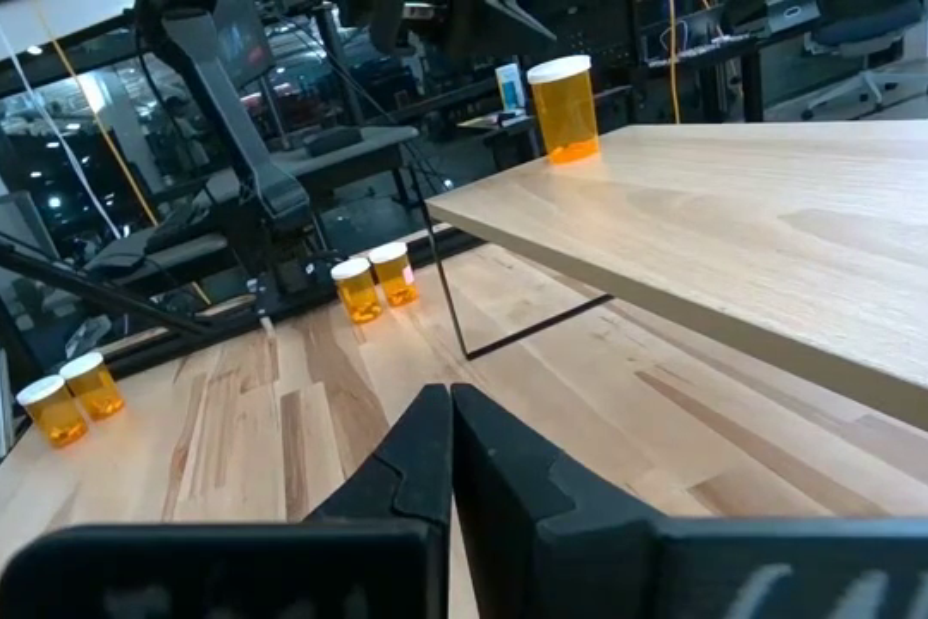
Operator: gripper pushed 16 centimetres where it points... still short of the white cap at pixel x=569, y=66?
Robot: Yes.
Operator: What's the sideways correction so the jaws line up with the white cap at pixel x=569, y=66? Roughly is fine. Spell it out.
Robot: Eleven centimetres to the right.
